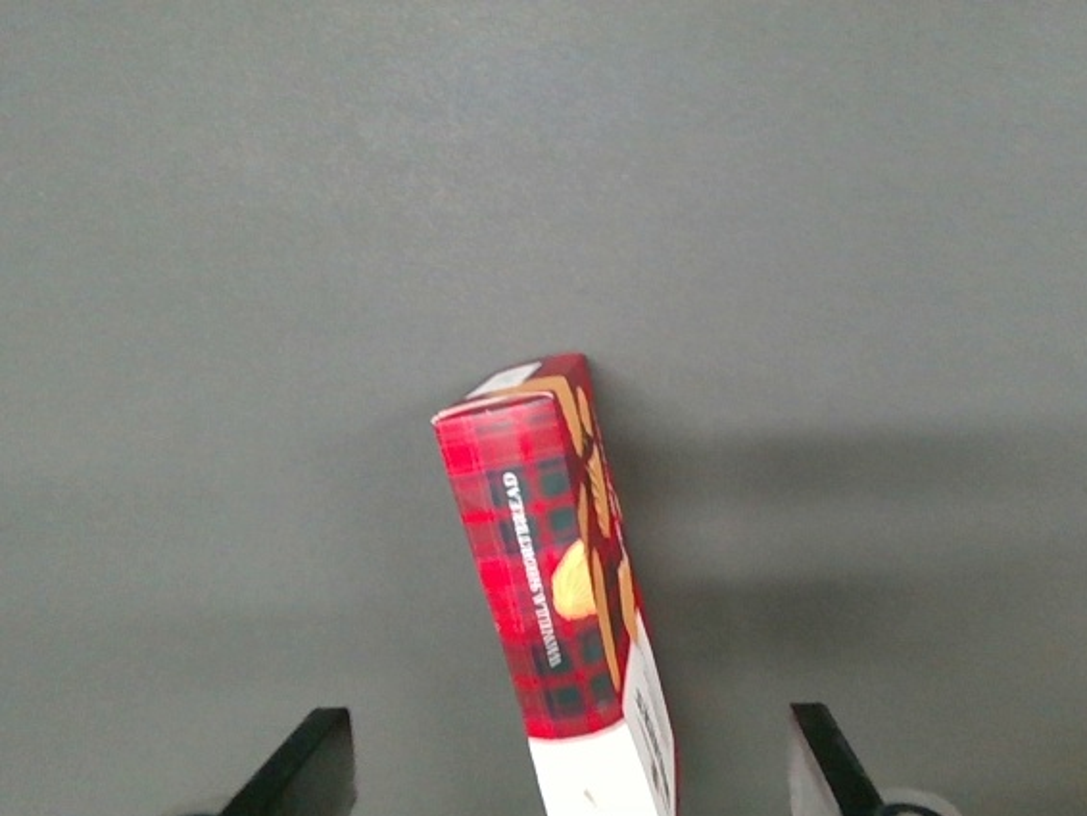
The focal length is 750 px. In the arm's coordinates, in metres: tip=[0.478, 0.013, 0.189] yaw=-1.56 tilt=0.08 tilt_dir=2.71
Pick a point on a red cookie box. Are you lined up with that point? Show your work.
Red cookie box: at (561, 615)
Where the gripper would land: (592, 553)
Gap right in the picture: about -0.010 m
Gap up in the picture: about -0.018 m
Picture right, in the arm's axes = (cos(yaw), sin(yaw)) = (cos(-1.56), sin(-1.56)) = (0.011, -1.000)
Picture up, in the arm's axes = (-sin(yaw), cos(yaw)) = (1.000, 0.011)
Move = gap right * picture right + gap up * picture up = -0.010 * (0.011, -1.000) + (-0.018) * (1.000, 0.011) = (-0.018, 0.010) m
New position = tip + move = (0.478, 0.013) + (-0.018, 0.010) = (0.460, 0.023) m
Distance to move = sqrt((-0.018)^2 + 0.010^2) = 0.021 m
Lined up (within 0.02 m)? 0.021 >= 0.02, so no
